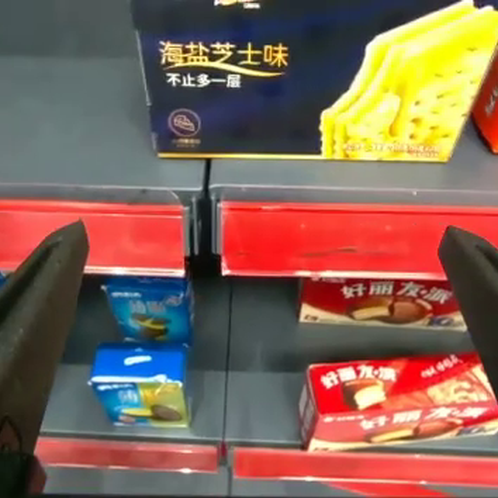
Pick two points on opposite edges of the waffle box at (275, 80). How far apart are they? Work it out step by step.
Actual size ≈ 15.6 cm
Edge pixels: (145, 80), (480, 80)
Size in the image = 480 - 145 = 335 px
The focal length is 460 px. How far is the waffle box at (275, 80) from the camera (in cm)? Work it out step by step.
Depth = focal length · actual size / size in the image = 460 · 15.6 / 335 = 21.4 cm
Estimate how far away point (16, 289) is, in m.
0.093
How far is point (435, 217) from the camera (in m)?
0.228
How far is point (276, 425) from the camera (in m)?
0.542
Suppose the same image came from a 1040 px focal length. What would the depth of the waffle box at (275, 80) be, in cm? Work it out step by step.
Depth = focal length · actual size / size in the image = 1040 · 15.6 / 335 = 48.4 cm
